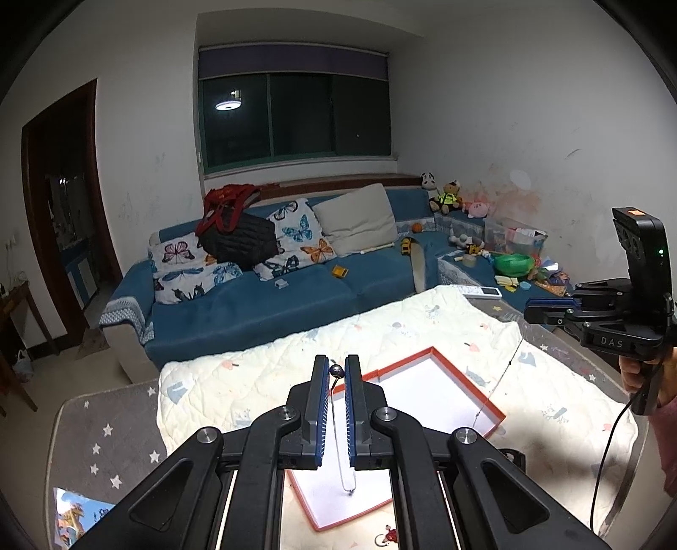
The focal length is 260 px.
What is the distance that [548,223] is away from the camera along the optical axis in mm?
1359

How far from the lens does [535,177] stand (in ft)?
4.397

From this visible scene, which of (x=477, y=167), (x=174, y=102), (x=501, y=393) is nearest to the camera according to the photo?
(x=501, y=393)

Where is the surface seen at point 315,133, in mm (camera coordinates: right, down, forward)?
(-239, -1649, 2300)

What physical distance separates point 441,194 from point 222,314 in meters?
2.101

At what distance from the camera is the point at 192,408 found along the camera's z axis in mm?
370

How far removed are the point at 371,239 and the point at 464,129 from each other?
1344 mm

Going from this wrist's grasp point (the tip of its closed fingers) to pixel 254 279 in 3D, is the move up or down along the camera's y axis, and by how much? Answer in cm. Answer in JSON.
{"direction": "up", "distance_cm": 12.1}

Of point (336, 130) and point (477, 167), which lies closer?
point (477, 167)

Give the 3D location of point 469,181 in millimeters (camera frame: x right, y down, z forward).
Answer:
(1125, -967, 1883)

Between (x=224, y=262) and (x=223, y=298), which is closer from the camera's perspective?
(x=223, y=298)

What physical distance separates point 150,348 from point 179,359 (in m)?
0.163

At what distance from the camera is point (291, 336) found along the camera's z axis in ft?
1.853

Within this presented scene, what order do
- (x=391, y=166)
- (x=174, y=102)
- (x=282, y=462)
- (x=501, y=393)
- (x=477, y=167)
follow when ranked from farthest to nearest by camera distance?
1. (x=391, y=166)
2. (x=477, y=167)
3. (x=174, y=102)
4. (x=501, y=393)
5. (x=282, y=462)

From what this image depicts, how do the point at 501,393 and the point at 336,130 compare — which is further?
the point at 336,130

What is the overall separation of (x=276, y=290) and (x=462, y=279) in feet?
3.545

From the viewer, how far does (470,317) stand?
58.8 centimetres

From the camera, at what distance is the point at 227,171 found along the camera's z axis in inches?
79.24

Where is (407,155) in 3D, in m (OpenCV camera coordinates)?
(0.739, -1.494, 2.461)

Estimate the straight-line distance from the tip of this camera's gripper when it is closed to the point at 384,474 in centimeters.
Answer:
28.3

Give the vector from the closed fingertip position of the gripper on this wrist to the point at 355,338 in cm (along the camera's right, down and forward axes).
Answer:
(3.6, 5.9, 41.5)

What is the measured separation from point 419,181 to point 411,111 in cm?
83.7

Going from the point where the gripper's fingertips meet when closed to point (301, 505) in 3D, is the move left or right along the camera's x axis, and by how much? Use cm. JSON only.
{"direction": "left", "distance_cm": 4.9}

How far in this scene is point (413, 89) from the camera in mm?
2025

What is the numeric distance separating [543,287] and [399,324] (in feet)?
4.363

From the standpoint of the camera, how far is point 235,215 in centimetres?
152.0

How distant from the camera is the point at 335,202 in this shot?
1787 mm
